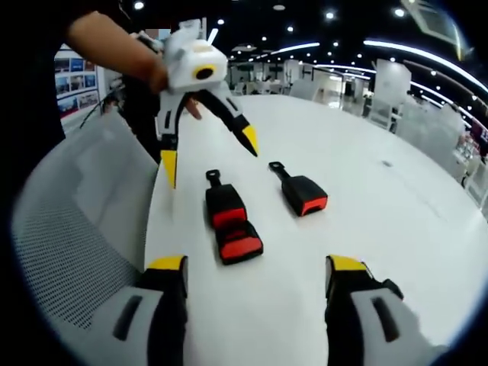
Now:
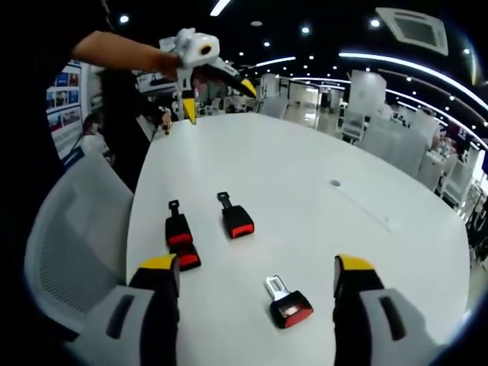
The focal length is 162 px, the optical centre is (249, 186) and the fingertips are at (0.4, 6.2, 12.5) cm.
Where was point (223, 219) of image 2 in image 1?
[284, 191]
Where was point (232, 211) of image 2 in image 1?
[297, 181]
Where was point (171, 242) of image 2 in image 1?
[216, 220]
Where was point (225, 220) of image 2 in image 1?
[288, 193]
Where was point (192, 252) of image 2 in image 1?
[250, 233]
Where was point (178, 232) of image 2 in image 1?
[226, 207]
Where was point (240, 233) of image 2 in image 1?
[311, 209]
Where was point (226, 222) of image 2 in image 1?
[289, 195]
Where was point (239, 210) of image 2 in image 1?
[306, 181]
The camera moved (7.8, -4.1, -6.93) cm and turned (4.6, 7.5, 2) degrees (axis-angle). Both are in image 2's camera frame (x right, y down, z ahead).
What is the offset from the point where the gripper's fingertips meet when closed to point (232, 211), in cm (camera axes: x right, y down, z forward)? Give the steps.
Match in image 1: (297, 181)
Lens distortion: small
Without the rotation = (297, 181) rotated by (-4.6, -7.5, -2) degrees = (275, 193)
Shift in x = 275 − 232 = 43 px
Pixels from centre = 275 − 249 = 26 px
Depth = (focal length × move right − pixels from centre × move ahead) / shift = (162 × 7.8 − 26 × (-6.93)) / 43 = (1263.6 − (-180.18)) / 43 = 1443.78 / 43 = 33.6 cm
Right of the camera ≈ -3.7 cm
Down from the camera ≈ 5.2 cm
Offset = (right, down, depth) − fingertips = (-3.7, 5.2, 33.6) − (0.4, 6.2, 12.5) = (-4.1, -1.0, 21.1) cm
Between the fingers? no
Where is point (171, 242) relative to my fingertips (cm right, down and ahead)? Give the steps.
Match in image 1: (216, 220)
Lens distortion: too large to triangulate
Depth by eye ≈ 25.6 cm
Right of the camera ≈ -14.0 cm
Down from the camera ≈ 10.0 cm
Offset = (right, down, depth) − fingertips = (-14.0, 10.0, 25.6) − (0.4, 6.2, 12.5) = (-14.4, 3.8, 13.1) cm
Between the fingers? no
